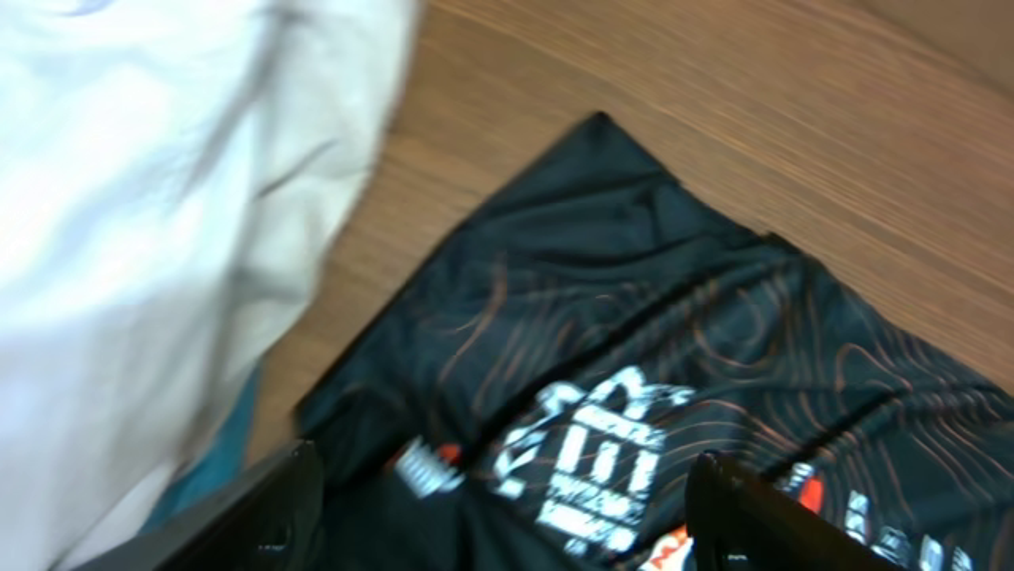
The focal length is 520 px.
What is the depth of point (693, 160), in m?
0.318
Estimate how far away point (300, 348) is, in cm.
24.7
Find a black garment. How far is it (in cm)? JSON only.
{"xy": [613, 335], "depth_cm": 28.4}
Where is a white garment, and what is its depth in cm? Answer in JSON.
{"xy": [195, 110], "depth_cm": 16.4}
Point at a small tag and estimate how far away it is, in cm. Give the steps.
Position in the image: (428, 475)
Opposite edges: (403, 453), (446, 491)
Apparent size = √((446 − 403)² + (491 − 453)²) = 57 px
Actual size ≈ 2.8 cm
Depth = focal length × actual size / apparent size = 520 × 2.8 / 57 = 25.5 cm
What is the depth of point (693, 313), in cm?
29.7
